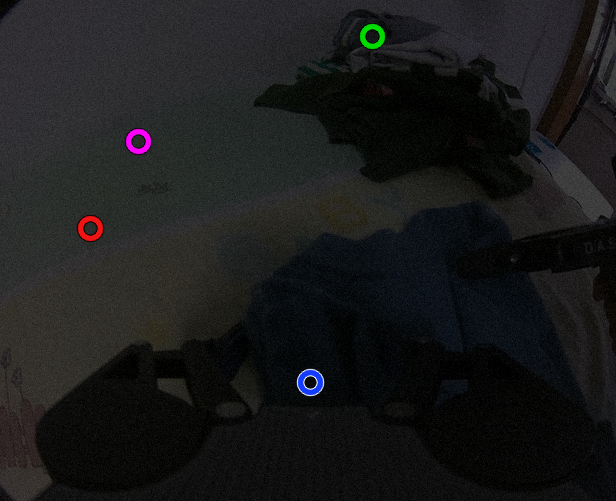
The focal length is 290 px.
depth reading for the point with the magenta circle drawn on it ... 10.4 inches
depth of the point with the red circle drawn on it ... 7.4 inches
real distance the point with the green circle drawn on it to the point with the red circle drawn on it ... 14.5 inches
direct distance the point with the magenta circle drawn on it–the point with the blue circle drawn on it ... 12.3 inches
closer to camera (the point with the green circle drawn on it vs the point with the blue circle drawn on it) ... The point with the blue circle drawn on it
